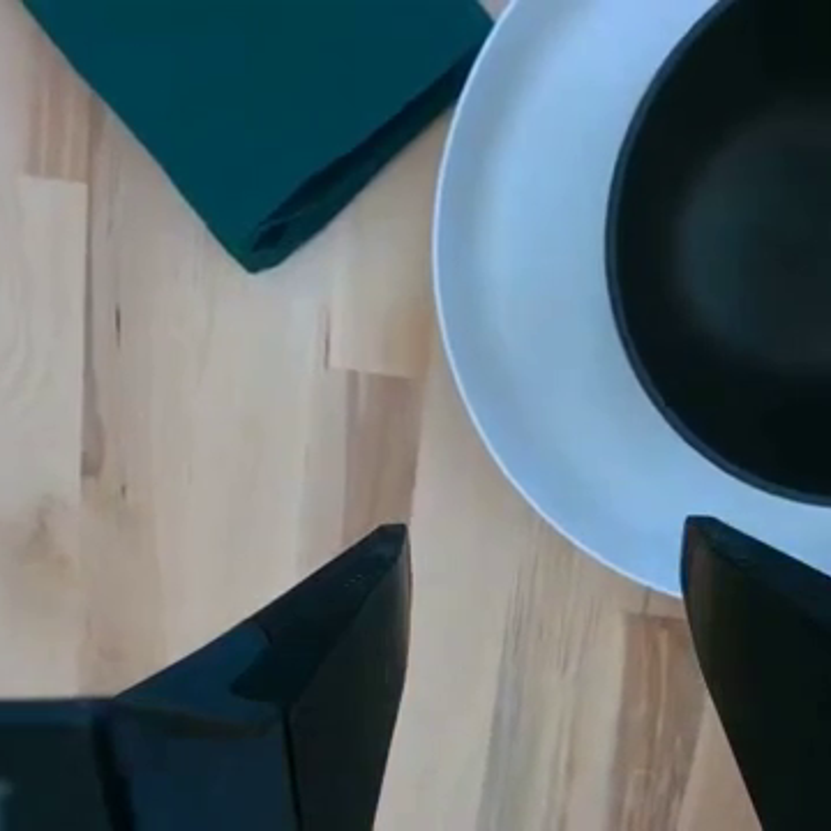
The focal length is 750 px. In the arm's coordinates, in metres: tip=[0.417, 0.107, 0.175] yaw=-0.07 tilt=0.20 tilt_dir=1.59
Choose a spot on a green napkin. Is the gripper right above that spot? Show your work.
Green napkin: at (273, 93)
Spot straight below the gripper: (511, 410)
Gap right in the picture ≈ -0.079 m
Gap up in the picture ≈ 0.107 m
Picture right, in the arm's axes = (cos(yaw), sin(yaw)) = (cos(-0.07), sin(-0.07)) = (0.998, -0.070)
Picture up, in the arm's axes = (-sin(yaw), cos(yaw)) = (0.070, 0.998)
Move = gap right × picture right + gap up × picture up = -0.079 × (0.998, -0.070) + 0.107 × (0.070, 0.998) = (-0.071, 0.112) m
Goal = tip + move = (0.417, 0.107) + (-0.071, 0.112) = (0.346, 0.219) m
Distance to move = √((-0.071)² + 0.112²) = 0.133 m
Lined up (within 0.02 m)? 0.133 ≥ 0.02, so no
